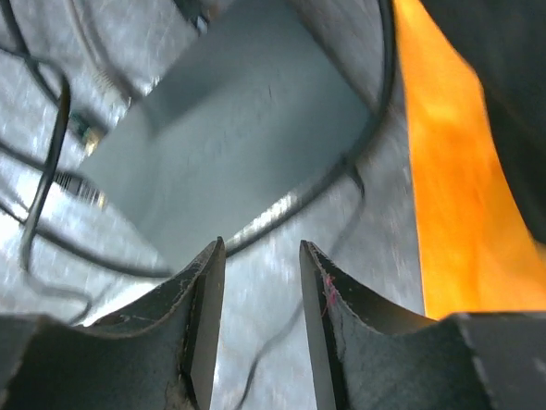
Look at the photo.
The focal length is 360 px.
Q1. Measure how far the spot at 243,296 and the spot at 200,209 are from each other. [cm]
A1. approximately 8.1 centimeters

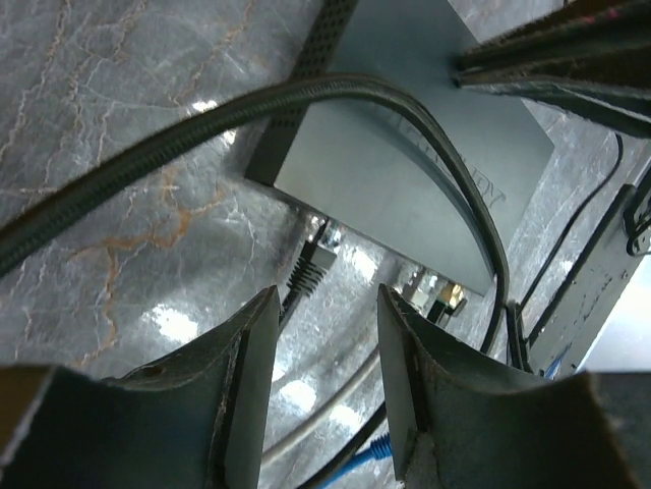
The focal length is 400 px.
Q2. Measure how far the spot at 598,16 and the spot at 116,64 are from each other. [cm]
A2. approximately 15.1 centimeters

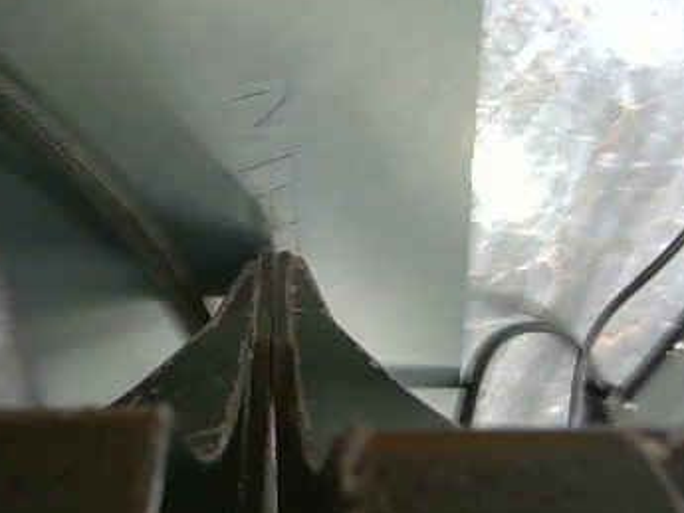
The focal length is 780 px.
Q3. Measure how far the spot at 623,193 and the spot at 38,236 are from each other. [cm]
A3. approximately 19.3 centimeters

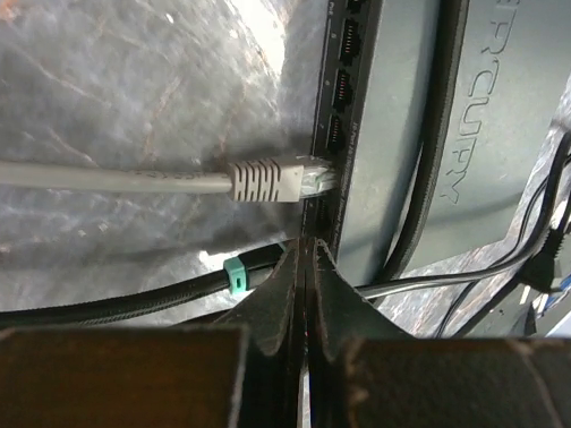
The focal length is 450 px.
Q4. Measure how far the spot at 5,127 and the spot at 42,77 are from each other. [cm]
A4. approximately 1.5 centimeters

